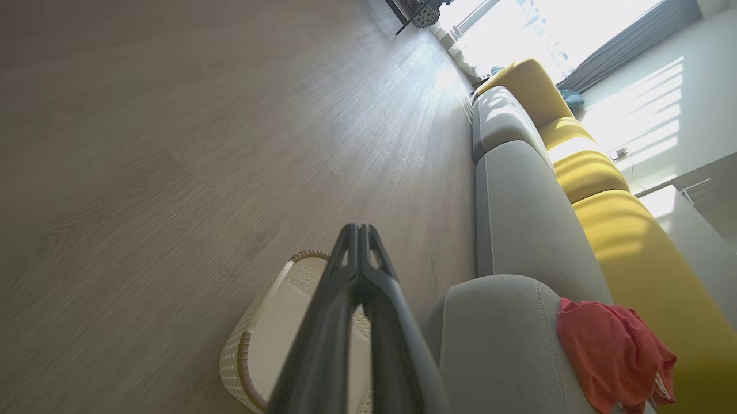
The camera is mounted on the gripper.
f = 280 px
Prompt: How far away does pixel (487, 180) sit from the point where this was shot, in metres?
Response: 1.52 m

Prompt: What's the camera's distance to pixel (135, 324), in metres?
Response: 0.38 m

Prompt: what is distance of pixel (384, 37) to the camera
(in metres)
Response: 1.90 m

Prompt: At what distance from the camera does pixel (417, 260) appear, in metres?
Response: 0.93 m

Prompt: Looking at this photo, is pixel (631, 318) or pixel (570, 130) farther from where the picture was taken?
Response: pixel (570, 130)

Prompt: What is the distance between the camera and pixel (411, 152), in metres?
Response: 1.29 m

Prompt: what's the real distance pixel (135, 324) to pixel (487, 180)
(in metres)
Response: 1.53 m

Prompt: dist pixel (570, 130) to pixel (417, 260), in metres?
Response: 2.25 m

